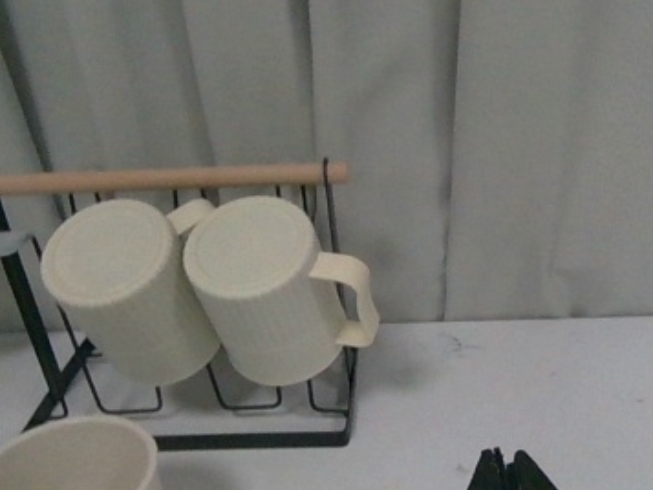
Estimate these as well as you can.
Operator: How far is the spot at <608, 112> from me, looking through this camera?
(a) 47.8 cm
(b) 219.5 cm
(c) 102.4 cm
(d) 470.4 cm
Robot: (a)
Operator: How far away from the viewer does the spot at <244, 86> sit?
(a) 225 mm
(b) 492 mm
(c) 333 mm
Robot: (b)
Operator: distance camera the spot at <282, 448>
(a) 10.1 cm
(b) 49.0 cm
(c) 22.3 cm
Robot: (b)
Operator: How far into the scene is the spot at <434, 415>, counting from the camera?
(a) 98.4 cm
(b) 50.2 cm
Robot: (b)
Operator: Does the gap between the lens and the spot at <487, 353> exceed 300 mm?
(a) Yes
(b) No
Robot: (a)
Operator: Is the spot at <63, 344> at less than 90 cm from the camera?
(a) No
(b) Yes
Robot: (b)
